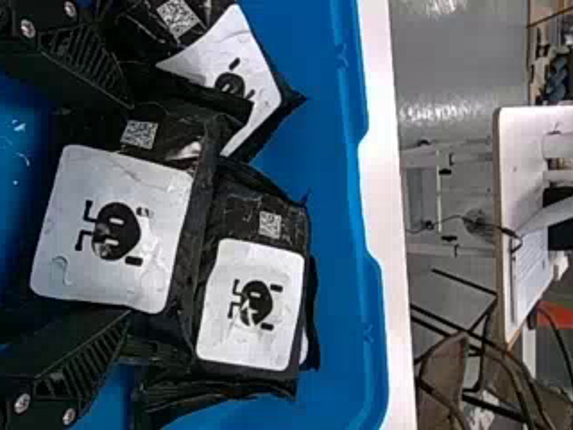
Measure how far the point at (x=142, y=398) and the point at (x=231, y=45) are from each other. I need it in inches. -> 7.2 in
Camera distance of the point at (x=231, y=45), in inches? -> 7.1 in
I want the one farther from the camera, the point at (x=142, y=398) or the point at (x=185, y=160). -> the point at (x=142, y=398)
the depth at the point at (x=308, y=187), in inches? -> 10.4 in
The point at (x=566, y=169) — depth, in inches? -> 49.8 in
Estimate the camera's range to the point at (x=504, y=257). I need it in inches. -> 38.1 in
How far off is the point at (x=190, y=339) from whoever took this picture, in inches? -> 7.3 in
